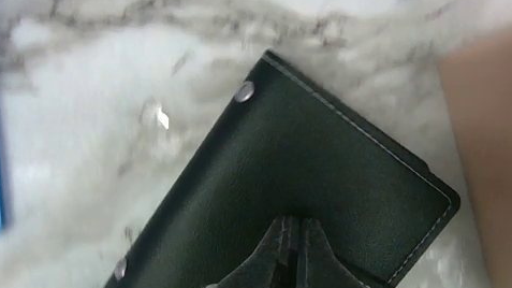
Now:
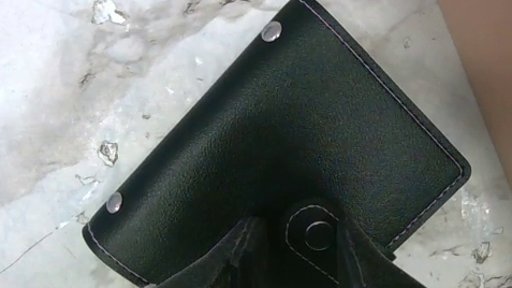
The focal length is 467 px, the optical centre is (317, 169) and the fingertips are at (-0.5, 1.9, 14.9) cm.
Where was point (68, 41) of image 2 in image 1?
[115, 134]
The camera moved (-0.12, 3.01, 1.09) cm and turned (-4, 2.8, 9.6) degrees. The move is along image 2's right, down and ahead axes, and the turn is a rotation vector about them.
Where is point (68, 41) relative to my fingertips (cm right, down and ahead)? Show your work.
Match in image 1: (115, 134)
Lens distortion: small
Corrected for the turn = (115, 134) rotated by (4, -2.8, -9.6) degrees = (80, 137)
Parallax in y = 137 - 41 = 96 px
Pixels from centre = 137 - 169 = -32 px
Depth = (focal length * move down - pixels from centre * move ahead) / parallax = (467 * 3.01 - (-32) * 1.09) / 96 = (1405.67 - (-34.88)) / 96 = 1440.55 / 96 = 15.0 cm
Right of the camera = (x - centre x) * depth / focal length = (68 - 317) * 15.0 / 467 = -8.0 cm
Down from the camera = (y - centre y) * depth / focal length = (41 - 169) * 15.0 / 467 = -4.1 cm
From the fingertips = (right, down, depth) - fingertips = (-8.0, -4.1, 15.0) - (-0.5, 1.9, 14.9) = (-7.5, -6.0, 0.1) cm
Between the fingers? no
